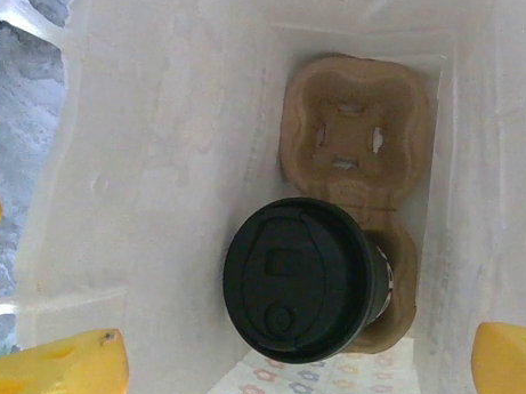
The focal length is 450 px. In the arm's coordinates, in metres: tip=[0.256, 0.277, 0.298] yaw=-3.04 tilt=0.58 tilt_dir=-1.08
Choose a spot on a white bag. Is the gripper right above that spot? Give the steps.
White bag: at (156, 133)
Going straight down, the gripper lands at: (363, 271)
Gap right in the image ≈ -0.069 m
Gap up in the image ≈ 0.060 m
Image right, in the arm's axes = (cos(yaw), sin(yaw)) = (cos(-3.04), sin(-3.04)) = (-0.995, -0.101)
Image up, in the arm's axes = (-sin(yaw), cos(yaw)) = (0.101, -0.995)
Move = gap right × image right + gap up × image up = -0.069 × (-0.995, -0.101) + 0.060 × (0.101, -0.995) = (0.075, -0.053) m
Target = tip + move = (0.256, 0.277) + (0.075, -0.053) = (0.331, 0.224) m
Distance to move = √(0.075² + (-0.053)²) = 0.092 m
Lined up (within 0.02 m)? 0.092 ≥ 0.02, so no
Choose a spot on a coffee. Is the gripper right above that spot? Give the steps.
Coffee: at (299, 279)
Going straight down, the gripper lands at: (363, 271)
Gap right in the image ≈ -0.032 m
Gap up in the image ≈ -0.004 m
Image right, in the arm's axes = (cos(yaw), sin(yaw)) = (cos(-3.04), sin(-3.04)) = (-0.995, -0.101)
Image up, in the arm's axes = (-sin(yaw), cos(yaw)) = (0.101, -0.995)
Move = gap right × image right + gap up × image up = -0.032 × (-0.995, -0.101) + (-0.004) × (0.101, -0.995) = (0.031, 0.007) m
Target = tip + move = (0.256, 0.277) + (0.031, 0.007) = (0.287, 0.284) m
Distance to move = √(0.031² + 0.007²) = 0.032 m
Lined up (within 0.02 m)? 0.032 ≥ 0.02, so no
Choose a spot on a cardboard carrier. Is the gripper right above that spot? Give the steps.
Cardboard carrier: at (356, 127)
Going straight down, the gripper lands at: (363, 271)
Gap right in the image ≈ -0.015 m
Gap up in the image ≈ 0.100 m
Image right, in the arm's axes = (cos(yaw), sin(yaw)) = (cos(-3.04), sin(-3.04)) = (-0.995, -0.101)
Image up, in the arm's axes = (-sin(yaw), cos(yaw)) = (0.101, -0.995)
Move = gap right × image right + gap up × image up = -0.015 × (-0.995, -0.101) + 0.100 × (0.101, -0.995) = (0.025, -0.098) m
Target = tip + move = (0.256, 0.277) + (0.025, -0.098) = (0.281, 0.179) m
Distance to move = √(0.025² + (-0.098)²) = 0.101 m
Lined up (within 0.02 m)? 0.101 ≥ 0.02, so no
